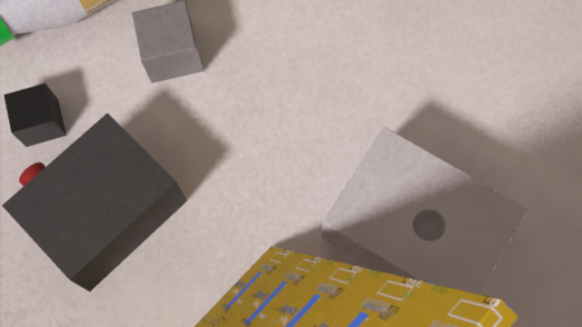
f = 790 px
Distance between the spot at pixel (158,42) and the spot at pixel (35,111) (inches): 3.2 inches
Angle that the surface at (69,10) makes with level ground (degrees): 77°
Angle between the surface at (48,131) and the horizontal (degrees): 90°
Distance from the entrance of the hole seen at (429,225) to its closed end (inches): 0.4 inches
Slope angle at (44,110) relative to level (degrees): 0°
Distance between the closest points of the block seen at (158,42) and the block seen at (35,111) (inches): 2.3 inches
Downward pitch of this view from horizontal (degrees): 72°
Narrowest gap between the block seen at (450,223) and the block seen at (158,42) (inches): 4.6 inches
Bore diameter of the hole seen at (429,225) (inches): 0.7 inches
